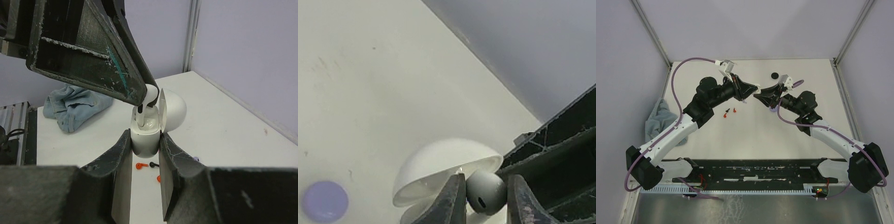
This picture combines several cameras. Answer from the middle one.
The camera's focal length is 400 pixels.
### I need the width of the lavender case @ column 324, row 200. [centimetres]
4.9

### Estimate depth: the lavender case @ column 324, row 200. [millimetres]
450

